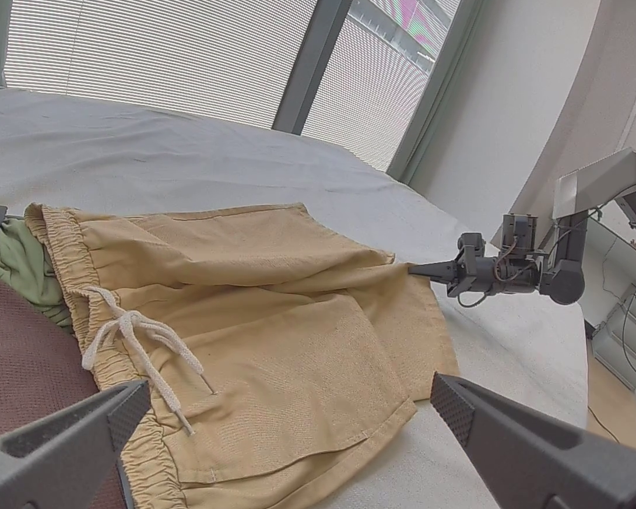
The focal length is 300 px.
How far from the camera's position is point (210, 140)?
2.702 feet

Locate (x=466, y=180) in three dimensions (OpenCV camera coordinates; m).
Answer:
(1.029, -0.494, 1.951)

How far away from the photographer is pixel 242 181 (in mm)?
626

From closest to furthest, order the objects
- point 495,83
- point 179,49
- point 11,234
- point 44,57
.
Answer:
point 11,234, point 44,57, point 179,49, point 495,83

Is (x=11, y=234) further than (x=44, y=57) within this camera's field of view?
No

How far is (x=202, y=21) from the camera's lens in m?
0.955

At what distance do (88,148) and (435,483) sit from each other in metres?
0.719

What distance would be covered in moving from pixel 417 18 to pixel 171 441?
2209 millimetres

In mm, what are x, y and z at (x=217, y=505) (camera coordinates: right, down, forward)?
(-56, 153, 146)

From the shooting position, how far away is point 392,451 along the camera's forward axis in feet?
0.811

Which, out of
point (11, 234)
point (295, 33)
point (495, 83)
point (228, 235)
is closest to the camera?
point (11, 234)

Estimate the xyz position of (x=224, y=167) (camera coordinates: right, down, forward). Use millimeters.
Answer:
(-216, -204, 663)

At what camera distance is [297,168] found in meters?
0.890

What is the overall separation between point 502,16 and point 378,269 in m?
2.259

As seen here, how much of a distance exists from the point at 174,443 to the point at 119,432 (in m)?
0.127

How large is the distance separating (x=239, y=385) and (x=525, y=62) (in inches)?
91.76

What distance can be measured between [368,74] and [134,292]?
1.795 m

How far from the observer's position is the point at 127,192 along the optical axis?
0.396m

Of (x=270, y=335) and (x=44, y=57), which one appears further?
(x=44, y=57)

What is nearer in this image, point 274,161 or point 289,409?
point 289,409

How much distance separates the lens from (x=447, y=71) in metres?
1.767

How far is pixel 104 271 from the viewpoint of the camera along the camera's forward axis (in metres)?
0.215

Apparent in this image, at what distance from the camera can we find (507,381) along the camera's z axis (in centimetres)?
40.1
